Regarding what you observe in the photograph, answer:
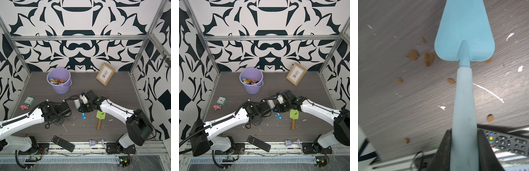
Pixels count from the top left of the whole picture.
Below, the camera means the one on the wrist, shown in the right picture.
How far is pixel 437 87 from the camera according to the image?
0.231 meters

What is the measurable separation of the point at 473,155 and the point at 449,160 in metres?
0.018

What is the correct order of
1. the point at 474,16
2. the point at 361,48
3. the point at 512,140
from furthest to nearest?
1. the point at 361,48
2. the point at 512,140
3. the point at 474,16

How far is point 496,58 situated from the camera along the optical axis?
0.166m

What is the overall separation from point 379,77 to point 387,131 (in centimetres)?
15.8

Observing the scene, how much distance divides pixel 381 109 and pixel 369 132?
0.109 m

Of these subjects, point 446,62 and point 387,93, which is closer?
point 446,62

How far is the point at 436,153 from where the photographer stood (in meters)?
0.069

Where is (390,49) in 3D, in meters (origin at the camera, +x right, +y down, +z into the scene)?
(-0.119, -0.080, 0.252)

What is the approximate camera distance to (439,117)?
252 millimetres

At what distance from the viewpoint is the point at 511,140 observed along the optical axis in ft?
0.580

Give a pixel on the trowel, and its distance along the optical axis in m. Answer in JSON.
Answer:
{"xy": [465, 29], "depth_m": 0.111}

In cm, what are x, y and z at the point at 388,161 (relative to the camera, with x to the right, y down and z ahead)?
(-18.1, 24.2, 37.9)

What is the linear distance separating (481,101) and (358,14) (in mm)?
335

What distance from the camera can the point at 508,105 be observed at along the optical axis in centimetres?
17.9

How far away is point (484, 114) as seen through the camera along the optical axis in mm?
204

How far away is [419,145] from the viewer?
305 millimetres

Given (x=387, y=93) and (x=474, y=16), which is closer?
(x=474, y=16)
